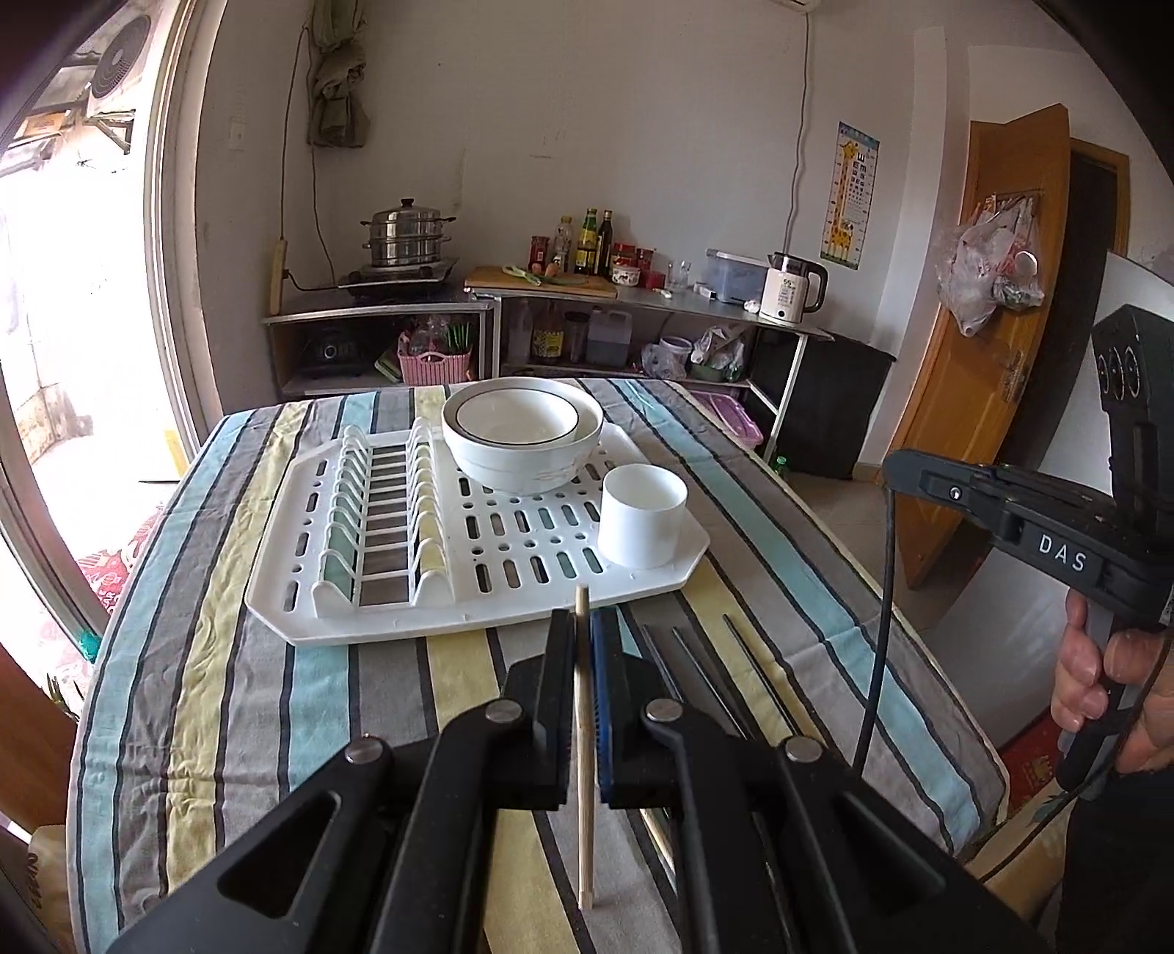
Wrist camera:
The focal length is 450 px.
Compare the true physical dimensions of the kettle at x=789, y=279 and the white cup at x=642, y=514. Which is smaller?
white cup

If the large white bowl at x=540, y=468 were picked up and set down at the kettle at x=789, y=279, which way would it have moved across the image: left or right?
right

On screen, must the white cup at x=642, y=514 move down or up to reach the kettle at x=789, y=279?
up

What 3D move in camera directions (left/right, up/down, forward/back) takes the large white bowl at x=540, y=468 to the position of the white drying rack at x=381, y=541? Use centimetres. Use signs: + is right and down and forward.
-14, 6, -2

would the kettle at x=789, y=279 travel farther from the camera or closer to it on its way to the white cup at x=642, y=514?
closer

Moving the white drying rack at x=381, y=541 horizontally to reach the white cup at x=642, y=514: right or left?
right

